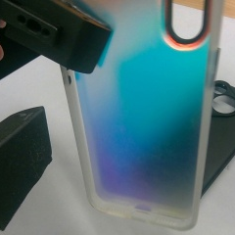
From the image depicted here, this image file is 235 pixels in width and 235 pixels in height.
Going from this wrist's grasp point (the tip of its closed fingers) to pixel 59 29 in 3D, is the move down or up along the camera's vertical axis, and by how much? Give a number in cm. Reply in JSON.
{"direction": "up", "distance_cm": 4.3}

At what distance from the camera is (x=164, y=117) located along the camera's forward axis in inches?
4.35

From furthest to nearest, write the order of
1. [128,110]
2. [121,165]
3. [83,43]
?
[121,165]
[128,110]
[83,43]

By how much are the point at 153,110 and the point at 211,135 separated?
141 millimetres

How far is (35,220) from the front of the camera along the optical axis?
23.3cm

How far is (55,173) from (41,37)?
0.201 metres

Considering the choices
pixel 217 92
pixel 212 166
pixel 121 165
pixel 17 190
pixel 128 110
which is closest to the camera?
pixel 17 190

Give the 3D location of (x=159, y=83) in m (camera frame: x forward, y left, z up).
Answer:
(0.102, -0.020, 0.016)

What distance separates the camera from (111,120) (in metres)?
0.121

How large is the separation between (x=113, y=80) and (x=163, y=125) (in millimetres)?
36

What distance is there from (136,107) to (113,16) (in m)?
0.045

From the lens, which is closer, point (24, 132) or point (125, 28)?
point (24, 132)

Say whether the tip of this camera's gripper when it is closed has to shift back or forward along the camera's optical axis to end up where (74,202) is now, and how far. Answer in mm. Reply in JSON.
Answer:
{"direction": "forward", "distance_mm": 122}

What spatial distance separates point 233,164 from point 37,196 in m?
0.217

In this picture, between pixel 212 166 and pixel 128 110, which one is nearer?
pixel 128 110

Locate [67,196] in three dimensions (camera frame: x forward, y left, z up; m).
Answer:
(0.240, 0.055, -0.087)

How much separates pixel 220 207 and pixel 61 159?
18.9 centimetres

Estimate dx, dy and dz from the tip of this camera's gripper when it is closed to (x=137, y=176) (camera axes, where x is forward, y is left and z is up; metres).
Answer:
(0.025, 0.007, -0.032)

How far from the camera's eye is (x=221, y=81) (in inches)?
10.23

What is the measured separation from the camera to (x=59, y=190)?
24.8 cm

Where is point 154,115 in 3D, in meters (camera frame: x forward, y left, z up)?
(0.112, -0.020, 0.001)

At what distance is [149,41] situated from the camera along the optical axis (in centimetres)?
9.5

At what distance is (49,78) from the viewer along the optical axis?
39.3 cm

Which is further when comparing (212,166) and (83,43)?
(212,166)

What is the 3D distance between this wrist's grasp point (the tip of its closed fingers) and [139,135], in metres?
0.013

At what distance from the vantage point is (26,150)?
76 mm

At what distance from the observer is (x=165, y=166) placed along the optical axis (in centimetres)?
12.6
